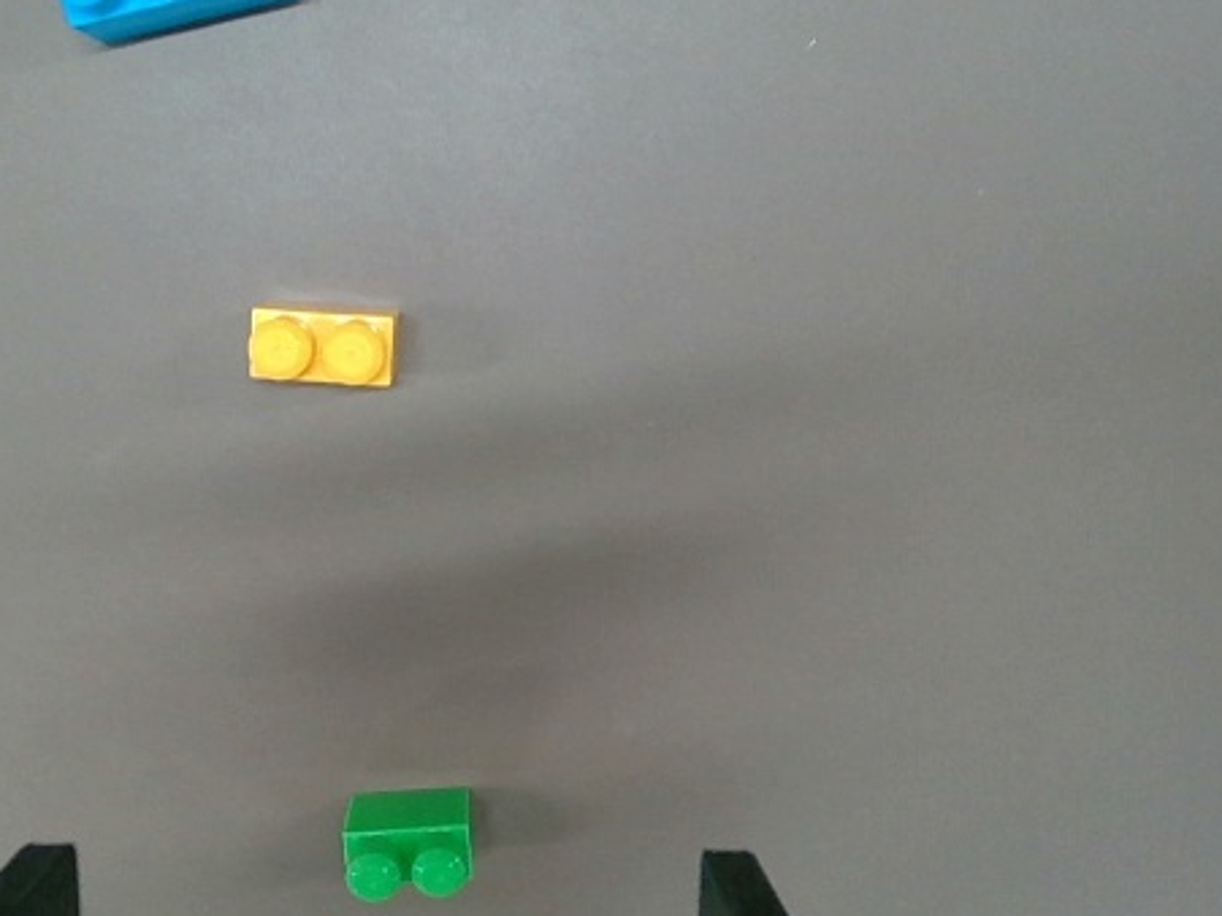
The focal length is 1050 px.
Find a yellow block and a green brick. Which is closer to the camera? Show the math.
Yellow block: pixel (340, 348), depth ≈ 45.9 cm
Green brick: pixel (402, 836), depth ≈ 51.6 cm
Depths: 45.9 < 51.6
Answer: yellow block
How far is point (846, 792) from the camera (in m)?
0.553
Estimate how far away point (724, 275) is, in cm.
49.0
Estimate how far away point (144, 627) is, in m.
0.529
